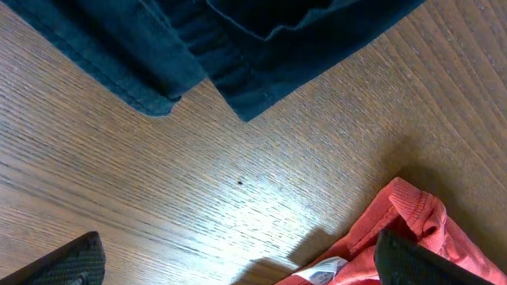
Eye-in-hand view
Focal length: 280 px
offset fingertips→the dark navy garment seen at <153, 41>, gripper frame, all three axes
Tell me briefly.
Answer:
2.8 centimetres left, 6.3 centimetres up and 2.5 centimetres forward, gripper frame.
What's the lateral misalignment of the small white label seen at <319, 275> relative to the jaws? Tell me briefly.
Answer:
Around 5.7 centimetres right.
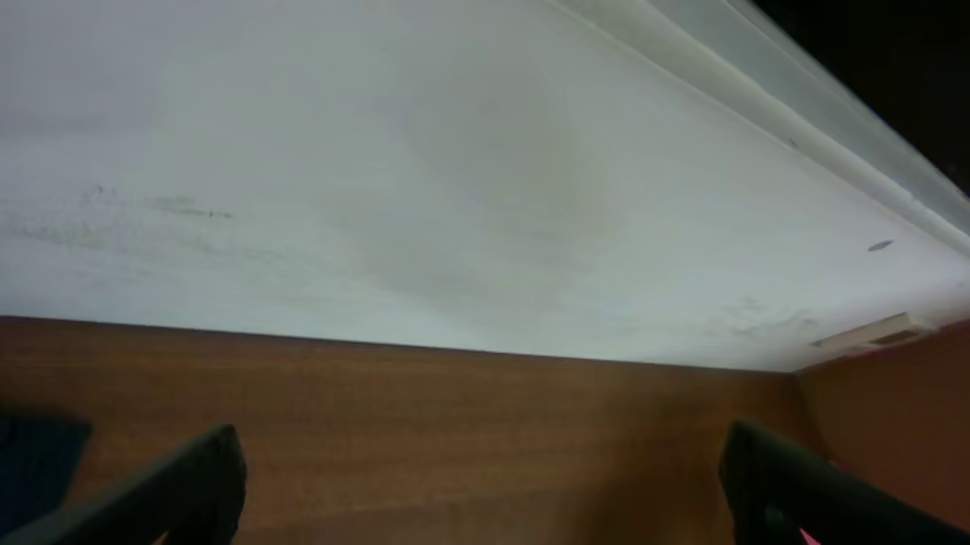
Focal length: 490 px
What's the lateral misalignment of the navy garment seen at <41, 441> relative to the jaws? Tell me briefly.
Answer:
Around 27.5 centimetres left.
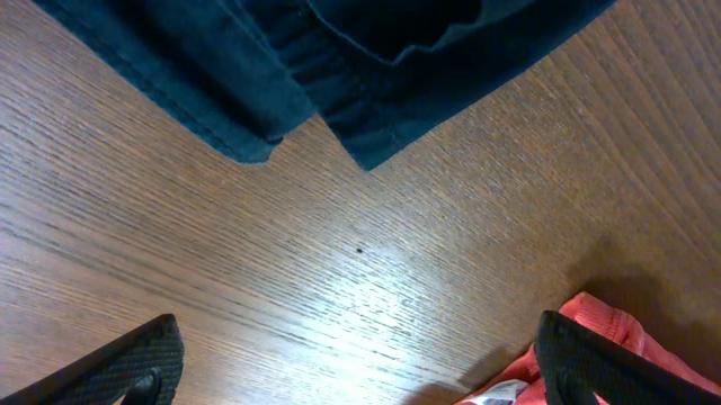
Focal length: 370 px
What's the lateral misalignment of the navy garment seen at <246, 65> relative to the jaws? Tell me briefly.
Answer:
Around 2.8 centimetres left.
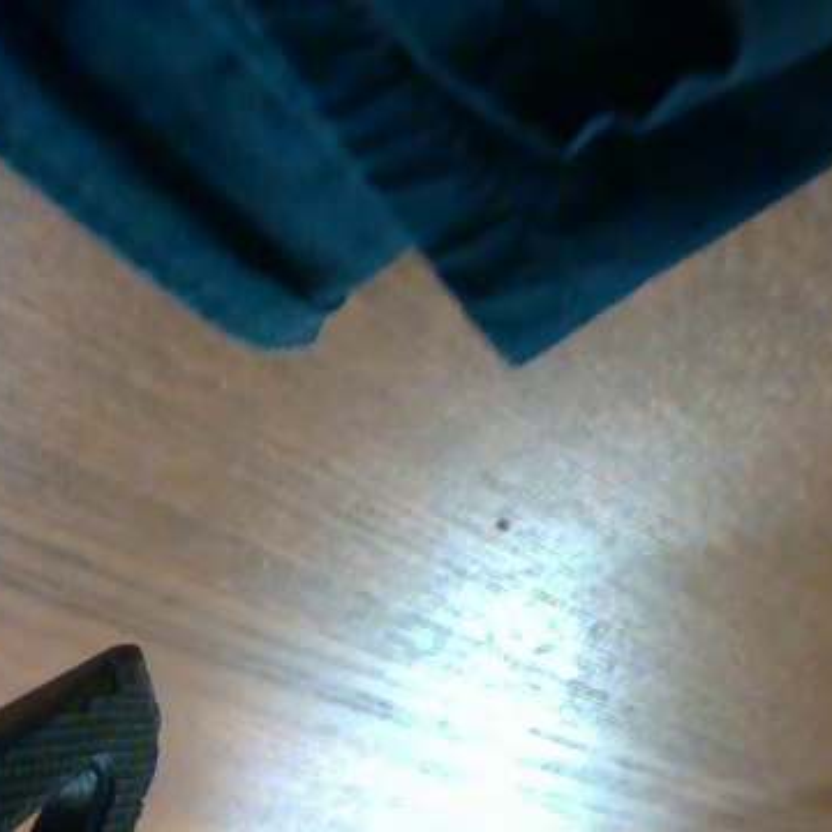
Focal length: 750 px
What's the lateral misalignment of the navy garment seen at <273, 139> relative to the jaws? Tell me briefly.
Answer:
Around 2.9 centimetres left.
